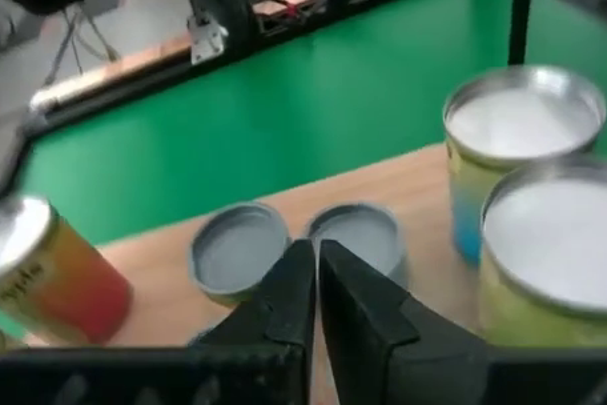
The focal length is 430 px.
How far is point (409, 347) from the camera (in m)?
0.057
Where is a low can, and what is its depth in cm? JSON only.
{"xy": [31, 269], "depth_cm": 24.6}
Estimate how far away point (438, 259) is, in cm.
26.9
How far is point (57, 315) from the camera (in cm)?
26.9
